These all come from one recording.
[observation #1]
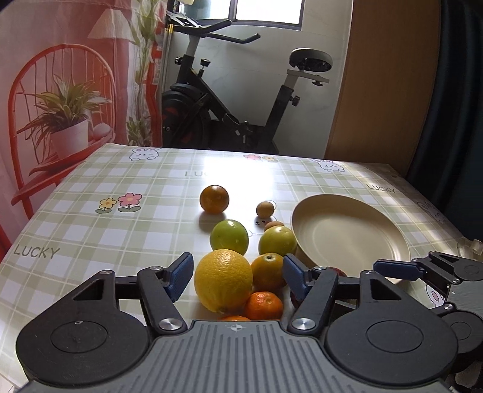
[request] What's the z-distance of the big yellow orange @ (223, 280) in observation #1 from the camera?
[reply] roughly 7.3 inches
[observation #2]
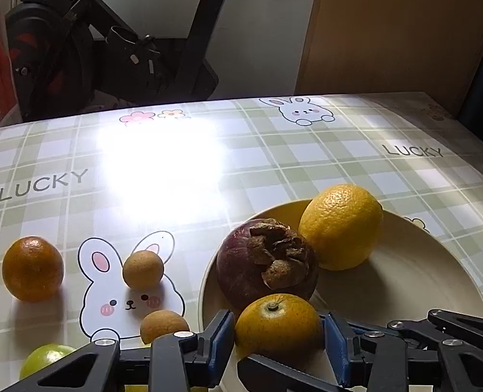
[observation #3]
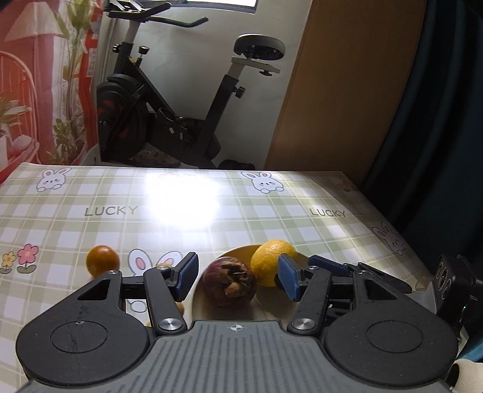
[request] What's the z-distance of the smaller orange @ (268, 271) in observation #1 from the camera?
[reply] roughly 8.5 inches
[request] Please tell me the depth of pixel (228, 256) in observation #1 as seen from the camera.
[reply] roughly 8.1 inches
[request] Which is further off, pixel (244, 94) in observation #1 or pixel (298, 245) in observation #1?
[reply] pixel (244, 94) in observation #1
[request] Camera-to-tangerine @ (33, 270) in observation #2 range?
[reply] roughly 7.5 inches
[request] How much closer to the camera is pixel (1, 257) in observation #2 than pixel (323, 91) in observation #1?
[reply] 36.5 inches
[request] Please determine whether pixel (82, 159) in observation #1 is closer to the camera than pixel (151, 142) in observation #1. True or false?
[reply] true
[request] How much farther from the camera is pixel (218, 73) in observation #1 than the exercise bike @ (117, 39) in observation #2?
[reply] 21.2 inches
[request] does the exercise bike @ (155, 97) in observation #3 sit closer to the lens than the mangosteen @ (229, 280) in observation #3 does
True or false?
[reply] false
